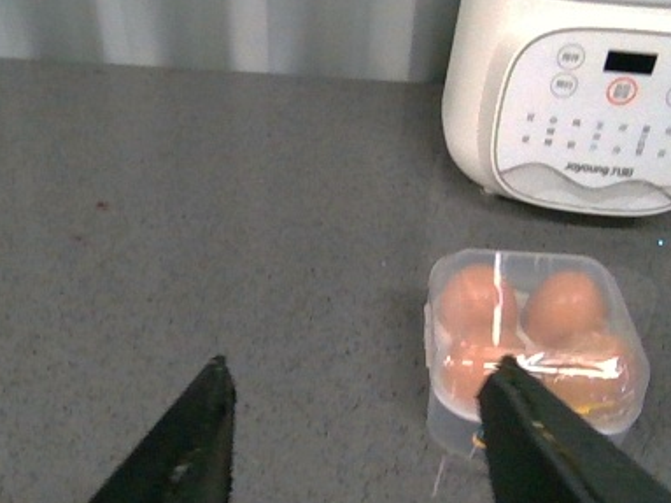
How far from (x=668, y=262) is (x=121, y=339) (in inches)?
15.22

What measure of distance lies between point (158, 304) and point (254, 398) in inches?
4.03

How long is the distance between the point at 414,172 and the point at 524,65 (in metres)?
0.154

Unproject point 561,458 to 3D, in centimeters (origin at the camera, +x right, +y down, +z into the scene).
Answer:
(2.5, 2.3, 7.8)

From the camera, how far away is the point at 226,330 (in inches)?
16.90

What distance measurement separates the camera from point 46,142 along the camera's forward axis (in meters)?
0.615

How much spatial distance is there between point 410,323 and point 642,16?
246mm

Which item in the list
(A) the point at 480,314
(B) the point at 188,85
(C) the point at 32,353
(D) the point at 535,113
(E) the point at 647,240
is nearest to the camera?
(A) the point at 480,314

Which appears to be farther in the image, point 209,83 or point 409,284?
point 209,83

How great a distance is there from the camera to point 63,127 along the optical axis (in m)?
0.643

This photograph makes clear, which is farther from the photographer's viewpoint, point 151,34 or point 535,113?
point 151,34

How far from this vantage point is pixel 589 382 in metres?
0.334

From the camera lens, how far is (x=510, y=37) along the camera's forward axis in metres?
0.479

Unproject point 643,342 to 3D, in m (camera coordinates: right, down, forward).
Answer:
(0.191, 0.056, 0.446)

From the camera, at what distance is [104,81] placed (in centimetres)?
73.8

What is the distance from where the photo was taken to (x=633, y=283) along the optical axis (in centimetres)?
49.7

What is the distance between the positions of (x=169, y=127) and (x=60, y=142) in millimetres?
101

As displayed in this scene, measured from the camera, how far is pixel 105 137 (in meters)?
0.632

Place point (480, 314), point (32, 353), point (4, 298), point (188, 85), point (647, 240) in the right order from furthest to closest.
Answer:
point (188, 85) > point (647, 240) > point (4, 298) > point (32, 353) > point (480, 314)

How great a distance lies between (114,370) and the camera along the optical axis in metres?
0.394

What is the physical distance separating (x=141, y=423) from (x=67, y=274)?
147 millimetres

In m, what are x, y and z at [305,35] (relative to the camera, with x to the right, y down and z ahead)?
(-0.032, -0.232, 0.748)

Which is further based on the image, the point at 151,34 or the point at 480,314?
the point at 151,34
